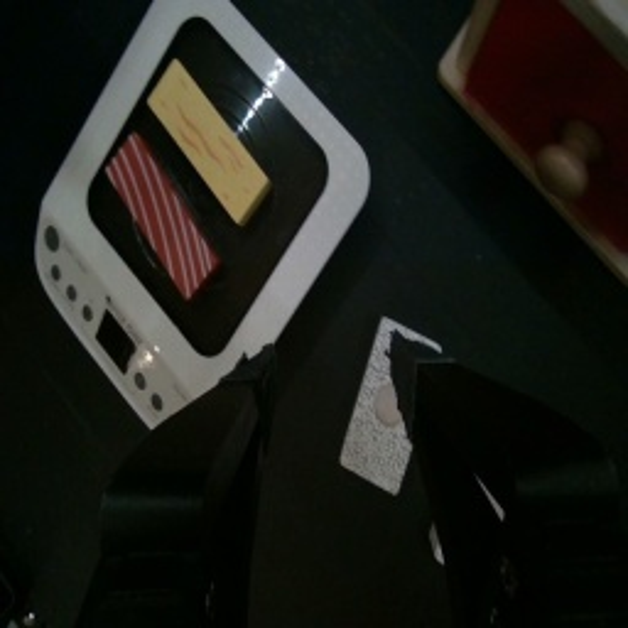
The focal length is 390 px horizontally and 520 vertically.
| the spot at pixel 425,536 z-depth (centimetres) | 23.6 |
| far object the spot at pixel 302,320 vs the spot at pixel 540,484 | spot at pixel 302,320 |
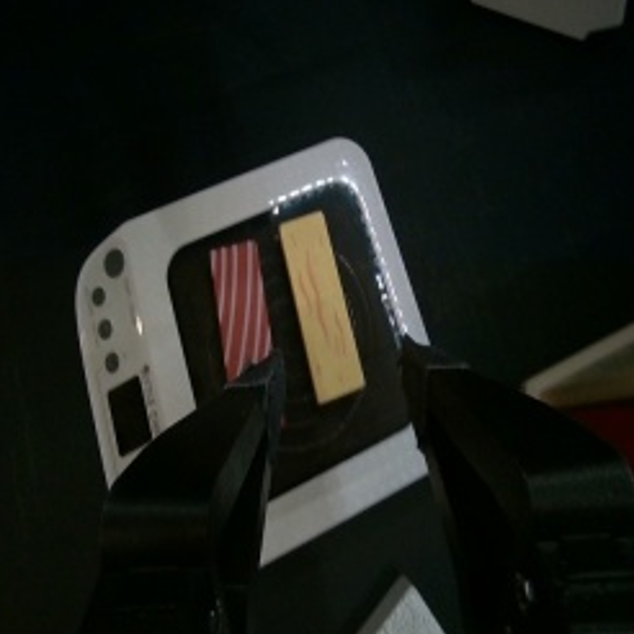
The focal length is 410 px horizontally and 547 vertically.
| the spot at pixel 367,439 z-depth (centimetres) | 21.5 |
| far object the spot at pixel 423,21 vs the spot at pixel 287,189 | spot at pixel 423,21 |
